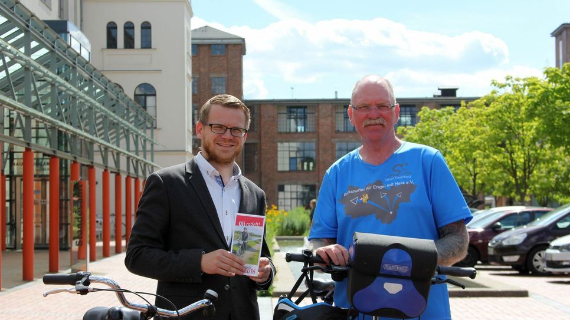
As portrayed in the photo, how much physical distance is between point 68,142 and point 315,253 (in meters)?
16.3

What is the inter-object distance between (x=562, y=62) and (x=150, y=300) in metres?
71.5

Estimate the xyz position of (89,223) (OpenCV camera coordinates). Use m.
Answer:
(-5.28, 1.72, 19.66)

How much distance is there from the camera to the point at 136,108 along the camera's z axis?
29.4 metres

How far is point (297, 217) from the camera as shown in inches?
1351

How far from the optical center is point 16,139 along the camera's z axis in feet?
47.1

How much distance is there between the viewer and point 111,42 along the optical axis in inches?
1585

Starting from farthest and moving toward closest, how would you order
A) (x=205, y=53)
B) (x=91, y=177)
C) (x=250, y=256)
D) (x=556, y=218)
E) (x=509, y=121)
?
(x=205, y=53)
(x=509, y=121)
(x=91, y=177)
(x=556, y=218)
(x=250, y=256)

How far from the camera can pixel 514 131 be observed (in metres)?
36.1

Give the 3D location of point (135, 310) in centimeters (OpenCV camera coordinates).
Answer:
(-59, 60, 288)

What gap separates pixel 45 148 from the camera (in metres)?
16.2

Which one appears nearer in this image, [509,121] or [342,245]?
[342,245]

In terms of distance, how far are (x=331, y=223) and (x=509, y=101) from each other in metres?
33.4

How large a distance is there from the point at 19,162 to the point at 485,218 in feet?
51.7

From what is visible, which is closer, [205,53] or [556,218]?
[556,218]

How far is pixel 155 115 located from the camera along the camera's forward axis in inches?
1598

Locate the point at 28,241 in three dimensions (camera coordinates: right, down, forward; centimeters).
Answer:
(-526, 167, 1490)

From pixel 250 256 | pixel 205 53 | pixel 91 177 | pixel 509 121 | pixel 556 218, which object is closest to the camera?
pixel 250 256

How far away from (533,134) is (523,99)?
284 centimetres

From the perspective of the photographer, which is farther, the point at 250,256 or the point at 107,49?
the point at 107,49

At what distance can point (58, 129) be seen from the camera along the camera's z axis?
17094 mm

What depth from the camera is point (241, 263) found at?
3322mm

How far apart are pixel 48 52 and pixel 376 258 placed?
16496 mm
